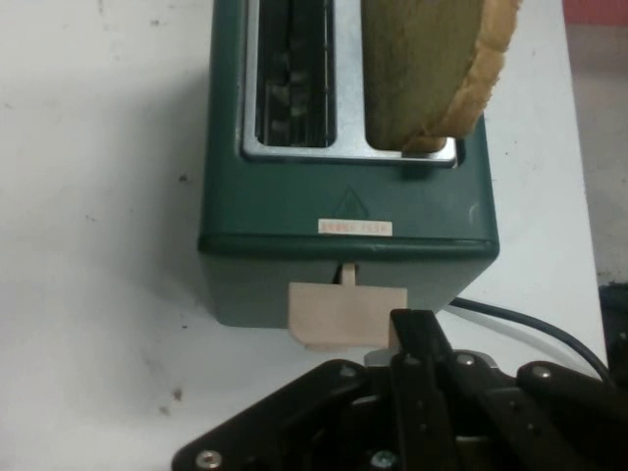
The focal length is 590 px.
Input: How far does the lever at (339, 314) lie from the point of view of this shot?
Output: About 24.2 centimeters
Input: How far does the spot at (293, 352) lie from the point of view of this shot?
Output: About 36.6 centimeters
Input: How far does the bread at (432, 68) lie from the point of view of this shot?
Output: About 23.0 centimeters
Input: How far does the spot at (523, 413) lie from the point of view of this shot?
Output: About 11.0 centimeters
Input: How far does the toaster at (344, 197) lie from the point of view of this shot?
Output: About 24.6 centimeters
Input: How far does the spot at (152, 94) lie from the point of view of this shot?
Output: About 42.0 centimeters
